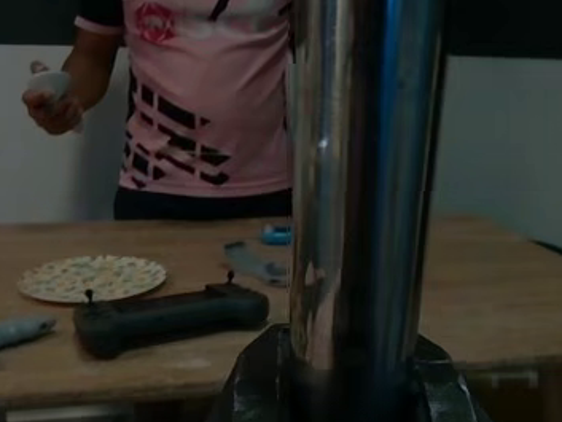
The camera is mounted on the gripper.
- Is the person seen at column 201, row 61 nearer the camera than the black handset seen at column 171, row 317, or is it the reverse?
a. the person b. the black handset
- b
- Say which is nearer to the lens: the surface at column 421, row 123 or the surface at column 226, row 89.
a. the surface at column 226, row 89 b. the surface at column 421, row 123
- b
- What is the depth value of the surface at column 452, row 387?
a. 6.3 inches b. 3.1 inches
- b
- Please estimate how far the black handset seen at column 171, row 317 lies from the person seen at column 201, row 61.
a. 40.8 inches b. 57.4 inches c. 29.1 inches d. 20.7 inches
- d
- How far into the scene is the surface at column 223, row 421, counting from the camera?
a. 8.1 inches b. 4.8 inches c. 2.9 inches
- c
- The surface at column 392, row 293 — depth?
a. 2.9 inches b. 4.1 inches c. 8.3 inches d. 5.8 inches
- a
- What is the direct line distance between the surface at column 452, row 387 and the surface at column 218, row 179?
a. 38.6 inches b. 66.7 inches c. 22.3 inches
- a
